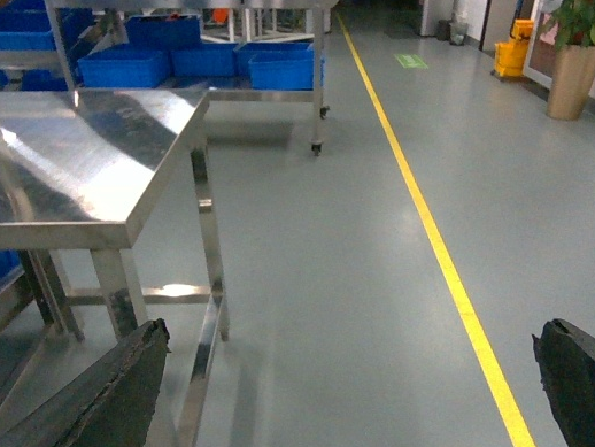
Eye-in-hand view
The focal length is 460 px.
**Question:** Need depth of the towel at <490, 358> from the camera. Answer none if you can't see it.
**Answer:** none

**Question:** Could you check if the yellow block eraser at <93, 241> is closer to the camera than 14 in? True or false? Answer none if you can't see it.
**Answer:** none

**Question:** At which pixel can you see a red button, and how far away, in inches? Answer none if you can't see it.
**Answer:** none

